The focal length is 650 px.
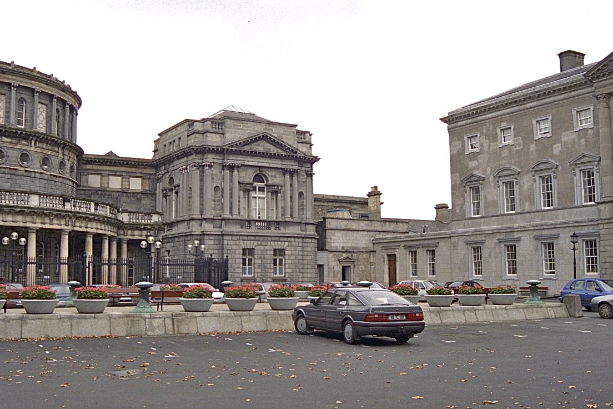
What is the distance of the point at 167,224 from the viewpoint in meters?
58.5

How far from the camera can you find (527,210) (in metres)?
45.5

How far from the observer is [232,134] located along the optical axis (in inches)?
2202

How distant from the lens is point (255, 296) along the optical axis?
24.3 meters

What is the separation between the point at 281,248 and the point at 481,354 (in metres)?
41.8

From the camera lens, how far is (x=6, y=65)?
174ft

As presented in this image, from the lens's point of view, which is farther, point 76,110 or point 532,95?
point 76,110

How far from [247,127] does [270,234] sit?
9.60 metres

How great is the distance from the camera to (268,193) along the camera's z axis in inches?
2271

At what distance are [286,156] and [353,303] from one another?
40274mm

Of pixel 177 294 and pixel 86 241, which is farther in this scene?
pixel 86 241

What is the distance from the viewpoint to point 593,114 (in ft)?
138

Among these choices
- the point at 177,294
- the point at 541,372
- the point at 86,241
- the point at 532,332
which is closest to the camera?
the point at 541,372

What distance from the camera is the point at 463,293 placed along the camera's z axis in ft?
94.8

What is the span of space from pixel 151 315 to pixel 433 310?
1088cm

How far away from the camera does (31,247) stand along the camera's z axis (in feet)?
145

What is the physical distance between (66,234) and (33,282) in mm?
5479

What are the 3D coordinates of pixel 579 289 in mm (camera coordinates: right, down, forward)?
(13458, 4231, 32789)

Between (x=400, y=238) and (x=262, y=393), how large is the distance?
46.1m

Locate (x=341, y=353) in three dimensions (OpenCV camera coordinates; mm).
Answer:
(867, 3735, 16265)

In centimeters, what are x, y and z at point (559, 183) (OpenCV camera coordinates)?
(1663, -138, 4380)

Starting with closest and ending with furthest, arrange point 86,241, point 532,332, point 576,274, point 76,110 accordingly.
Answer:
1. point 532,332
2. point 576,274
3. point 86,241
4. point 76,110

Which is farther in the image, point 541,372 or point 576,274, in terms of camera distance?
point 576,274
